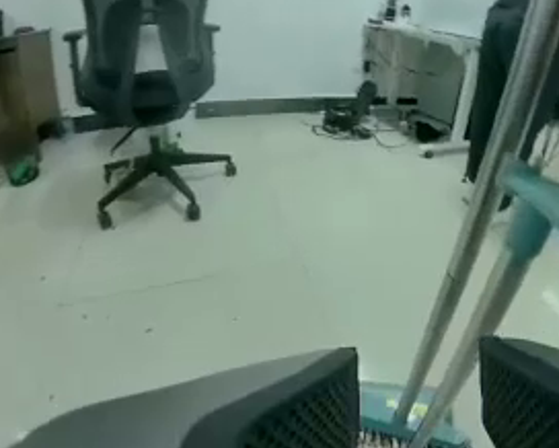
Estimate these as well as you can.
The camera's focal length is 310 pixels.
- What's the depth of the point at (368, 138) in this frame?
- About 204 centimetres
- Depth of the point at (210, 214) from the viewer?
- About 138 centimetres
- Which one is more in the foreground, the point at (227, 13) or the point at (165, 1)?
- The point at (165, 1)
